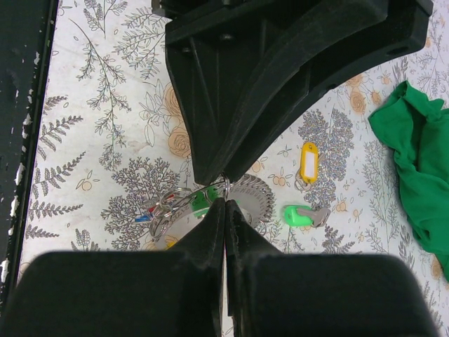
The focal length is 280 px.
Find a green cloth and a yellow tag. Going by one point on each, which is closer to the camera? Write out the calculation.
Green cloth: at (410, 124), depth ≈ 37.7 cm
Yellow tag: at (309, 154), depth ≈ 31.6 cm
Compare the depths: 31.6 < 37.7
Closer: yellow tag
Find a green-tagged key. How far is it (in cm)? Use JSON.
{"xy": [295, 220], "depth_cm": 29.0}
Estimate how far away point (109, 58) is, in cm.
23.5
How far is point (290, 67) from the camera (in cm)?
10.2
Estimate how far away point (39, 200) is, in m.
0.208
